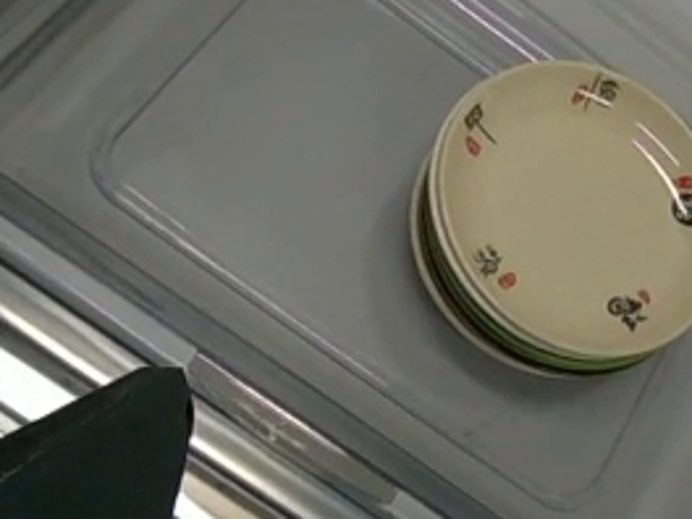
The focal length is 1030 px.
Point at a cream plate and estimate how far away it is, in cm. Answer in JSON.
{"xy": [580, 213], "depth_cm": 50.2}
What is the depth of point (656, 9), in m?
0.543
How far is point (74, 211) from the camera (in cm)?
46.3
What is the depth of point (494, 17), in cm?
58.3
